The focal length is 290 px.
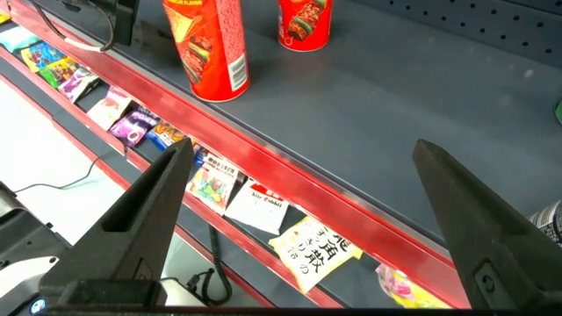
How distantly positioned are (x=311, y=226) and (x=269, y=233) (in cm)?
9.6

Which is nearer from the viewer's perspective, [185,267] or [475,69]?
[475,69]

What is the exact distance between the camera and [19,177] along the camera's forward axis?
4.437 ft

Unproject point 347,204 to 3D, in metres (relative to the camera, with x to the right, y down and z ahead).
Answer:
(0.058, 0.038, 0.239)

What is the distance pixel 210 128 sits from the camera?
295mm

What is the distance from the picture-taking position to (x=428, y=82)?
1.071 feet

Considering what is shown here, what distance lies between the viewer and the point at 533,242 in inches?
2.97

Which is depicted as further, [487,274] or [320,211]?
[320,211]

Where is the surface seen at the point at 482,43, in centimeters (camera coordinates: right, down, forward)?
(26.9, -15.3, 37.4)

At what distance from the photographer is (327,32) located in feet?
1.161

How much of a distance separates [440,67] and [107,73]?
412mm

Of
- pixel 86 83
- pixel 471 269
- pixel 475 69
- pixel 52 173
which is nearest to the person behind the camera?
pixel 471 269

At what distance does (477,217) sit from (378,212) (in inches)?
5.79

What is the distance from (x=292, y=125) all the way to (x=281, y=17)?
14.5cm

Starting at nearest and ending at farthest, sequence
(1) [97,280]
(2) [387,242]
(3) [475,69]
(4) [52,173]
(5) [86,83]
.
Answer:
(1) [97,280] < (2) [387,242] < (3) [475,69] < (5) [86,83] < (4) [52,173]

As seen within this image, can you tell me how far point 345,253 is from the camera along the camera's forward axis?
601 mm

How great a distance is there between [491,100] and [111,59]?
0.446 metres

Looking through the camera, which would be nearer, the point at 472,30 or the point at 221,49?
the point at 221,49

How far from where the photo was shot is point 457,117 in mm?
294

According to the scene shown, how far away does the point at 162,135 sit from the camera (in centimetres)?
78.4

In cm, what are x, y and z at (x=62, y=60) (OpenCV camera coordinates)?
(-73.4, -34.1, 98.1)

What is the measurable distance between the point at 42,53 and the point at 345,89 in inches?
44.53

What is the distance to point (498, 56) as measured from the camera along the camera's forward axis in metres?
0.357
